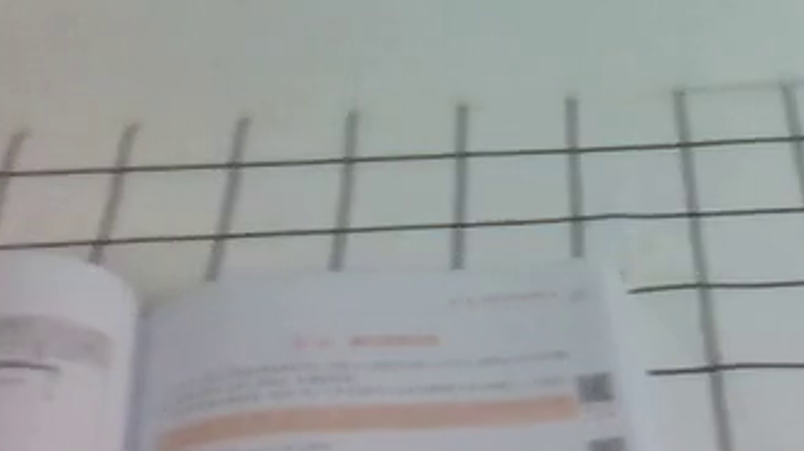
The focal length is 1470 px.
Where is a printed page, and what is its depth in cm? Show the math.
Location: (417, 439)
Edges: (138, 435), (648, 435)
Size in pixels = 648 - 138 = 510 px
Actual size ≈ 17.7 cm
Distance = focal length * actual size / size in pixels = 1470 * 17.7 / 510 = 51.0 cm
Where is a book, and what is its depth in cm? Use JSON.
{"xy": [319, 439], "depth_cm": 50.7}
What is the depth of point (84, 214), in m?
0.616
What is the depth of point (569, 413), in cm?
51.4
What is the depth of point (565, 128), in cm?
64.7
